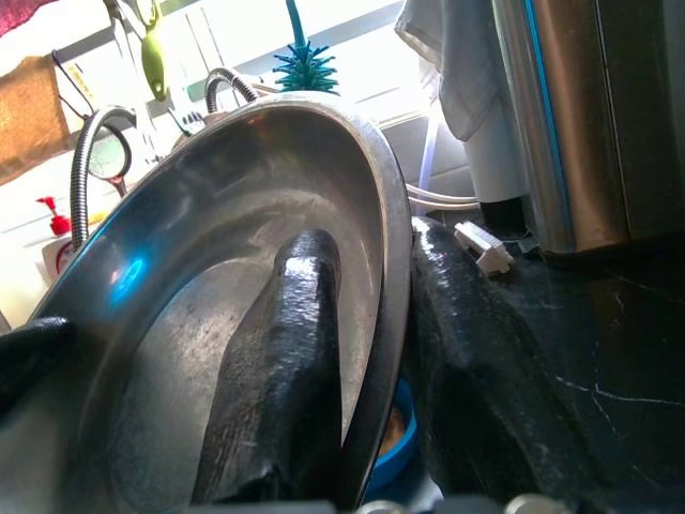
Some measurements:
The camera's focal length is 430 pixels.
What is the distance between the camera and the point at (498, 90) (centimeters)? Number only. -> 35.5
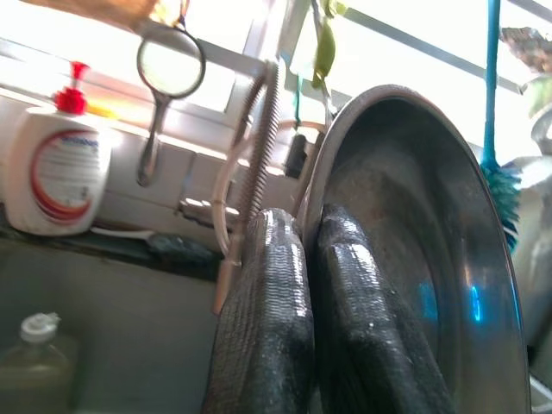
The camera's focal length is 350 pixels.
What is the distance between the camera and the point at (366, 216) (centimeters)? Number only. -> 17.3
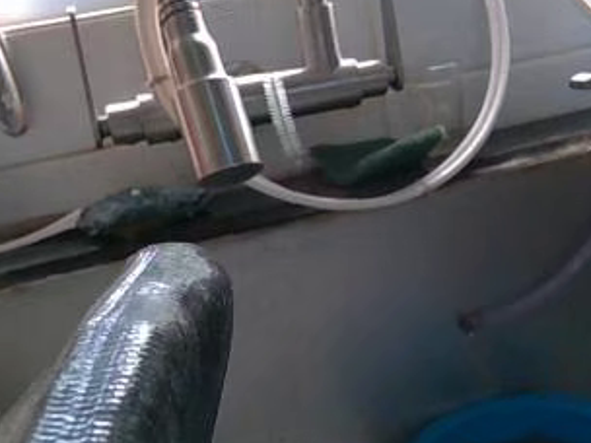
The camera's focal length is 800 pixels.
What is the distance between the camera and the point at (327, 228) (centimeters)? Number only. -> 47.3
